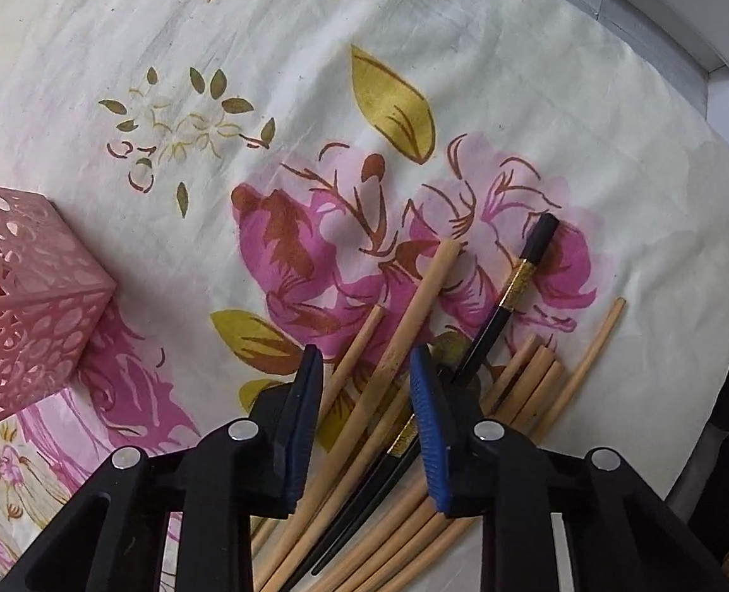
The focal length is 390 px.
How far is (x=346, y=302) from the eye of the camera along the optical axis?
0.474ft

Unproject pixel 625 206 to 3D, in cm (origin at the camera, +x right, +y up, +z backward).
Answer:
(11.4, 3.7, -13.9)

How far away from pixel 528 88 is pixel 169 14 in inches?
6.47

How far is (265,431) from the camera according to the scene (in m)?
0.083

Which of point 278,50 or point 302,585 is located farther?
point 302,585

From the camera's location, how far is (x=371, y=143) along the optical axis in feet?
0.448

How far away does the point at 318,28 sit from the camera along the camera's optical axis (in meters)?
0.130

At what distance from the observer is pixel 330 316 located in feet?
0.476

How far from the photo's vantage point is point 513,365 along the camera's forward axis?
146mm

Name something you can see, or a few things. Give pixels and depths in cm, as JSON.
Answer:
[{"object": "floral cloth", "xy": [306, 39], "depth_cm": 13.0}]

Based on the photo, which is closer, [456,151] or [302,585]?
[456,151]

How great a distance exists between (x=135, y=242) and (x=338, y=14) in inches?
4.99

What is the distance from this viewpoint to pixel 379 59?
0.431 ft

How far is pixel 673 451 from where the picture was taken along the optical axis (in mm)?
156

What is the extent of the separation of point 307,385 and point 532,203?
108 millimetres

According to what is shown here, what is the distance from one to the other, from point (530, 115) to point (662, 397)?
153mm

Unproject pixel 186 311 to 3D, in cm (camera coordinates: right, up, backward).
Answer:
(-7.1, -0.7, -14.5)
